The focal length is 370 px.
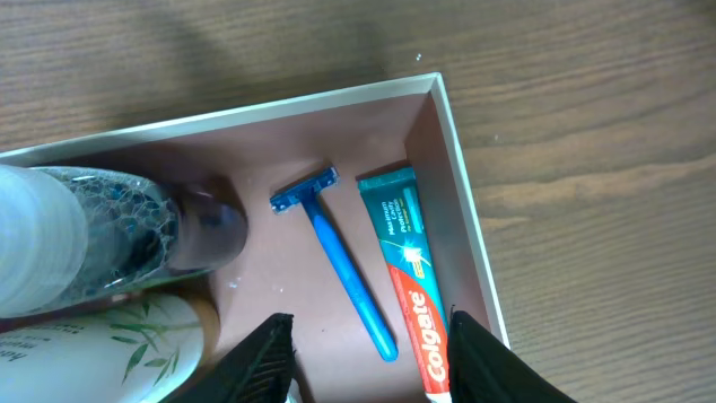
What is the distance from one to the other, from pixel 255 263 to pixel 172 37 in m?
0.153

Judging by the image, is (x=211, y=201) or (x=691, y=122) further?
(x=691, y=122)

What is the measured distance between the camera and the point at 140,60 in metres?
0.231

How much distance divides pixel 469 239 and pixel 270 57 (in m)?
0.175

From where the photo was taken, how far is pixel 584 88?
23.5cm

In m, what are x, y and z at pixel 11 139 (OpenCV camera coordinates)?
(-0.210, -0.038, 0.224)

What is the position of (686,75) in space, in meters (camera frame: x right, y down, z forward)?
(0.217, -0.084, 0.238)

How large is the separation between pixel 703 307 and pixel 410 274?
187 millimetres

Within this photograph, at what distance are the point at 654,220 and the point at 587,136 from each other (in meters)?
0.067

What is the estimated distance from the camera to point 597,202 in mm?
227

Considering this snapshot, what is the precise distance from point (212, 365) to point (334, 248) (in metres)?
0.097

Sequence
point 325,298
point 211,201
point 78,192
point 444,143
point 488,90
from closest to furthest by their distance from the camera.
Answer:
point 78,192 < point 444,143 < point 211,201 < point 325,298 < point 488,90

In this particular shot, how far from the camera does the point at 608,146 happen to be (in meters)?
0.231

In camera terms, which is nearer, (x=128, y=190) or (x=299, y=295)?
(x=128, y=190)

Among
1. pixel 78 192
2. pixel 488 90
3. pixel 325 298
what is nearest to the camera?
pixel 78 192

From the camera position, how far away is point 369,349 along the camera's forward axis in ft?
0.691

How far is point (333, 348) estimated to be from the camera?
0.691ft

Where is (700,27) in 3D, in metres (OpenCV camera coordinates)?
(0.230, -0.117, 0.242)

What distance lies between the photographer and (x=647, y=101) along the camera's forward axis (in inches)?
9.25

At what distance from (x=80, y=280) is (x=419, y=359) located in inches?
6.13

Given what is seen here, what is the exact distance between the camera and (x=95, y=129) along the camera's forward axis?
0.225m

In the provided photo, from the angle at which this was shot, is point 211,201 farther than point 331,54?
No

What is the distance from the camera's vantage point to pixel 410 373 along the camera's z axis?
0.209 meters
